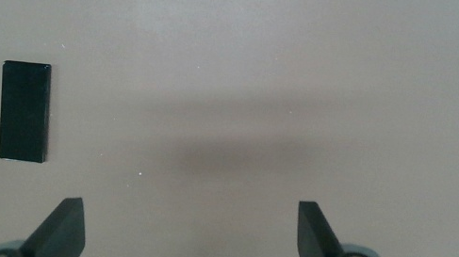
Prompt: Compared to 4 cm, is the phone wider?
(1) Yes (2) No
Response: (1) Yes

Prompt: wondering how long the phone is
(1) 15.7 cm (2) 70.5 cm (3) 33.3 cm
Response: (1) 15.7 cm

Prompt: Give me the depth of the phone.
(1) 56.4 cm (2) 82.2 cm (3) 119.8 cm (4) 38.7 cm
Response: (1) 56.4 cm

